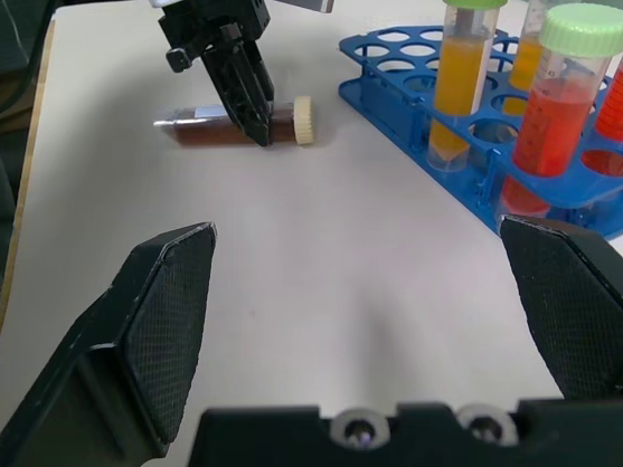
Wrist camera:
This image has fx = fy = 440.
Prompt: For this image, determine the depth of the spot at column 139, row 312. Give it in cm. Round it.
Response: 7 cm.

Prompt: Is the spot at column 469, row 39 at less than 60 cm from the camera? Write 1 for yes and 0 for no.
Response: 1

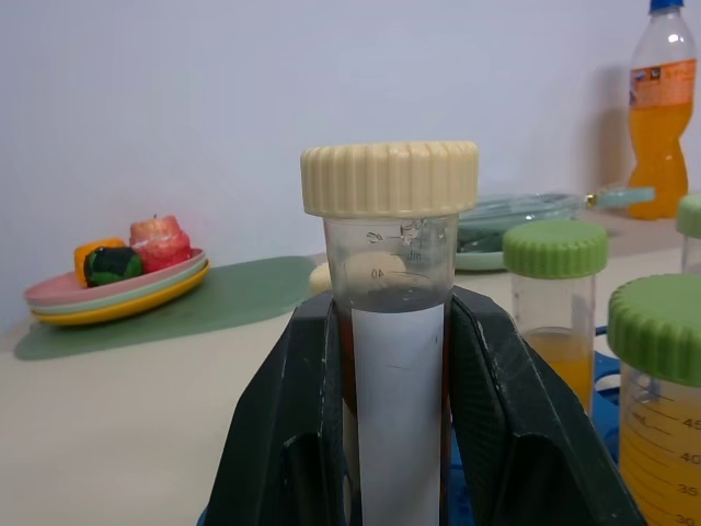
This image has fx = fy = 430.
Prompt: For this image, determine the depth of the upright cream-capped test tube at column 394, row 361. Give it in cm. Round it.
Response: 8 cm.

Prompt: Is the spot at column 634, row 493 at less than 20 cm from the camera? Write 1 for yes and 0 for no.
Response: 1

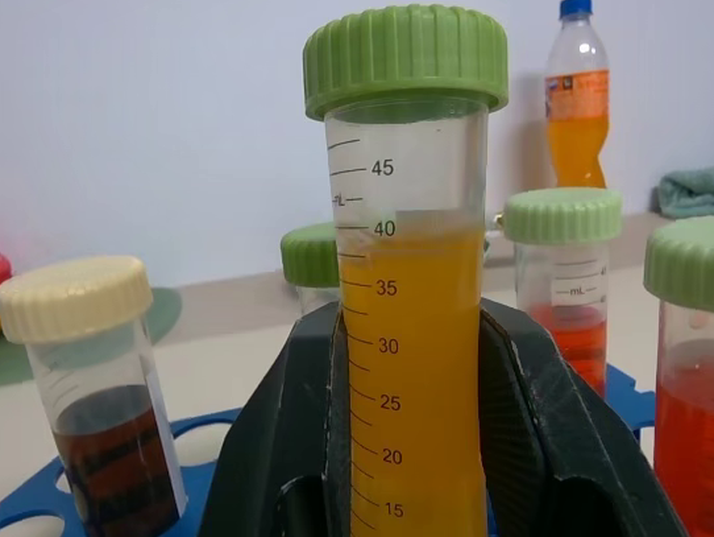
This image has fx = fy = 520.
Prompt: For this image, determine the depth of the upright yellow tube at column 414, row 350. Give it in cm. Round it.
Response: 8 cm.

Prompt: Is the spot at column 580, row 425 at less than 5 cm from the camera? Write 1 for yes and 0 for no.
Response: 0

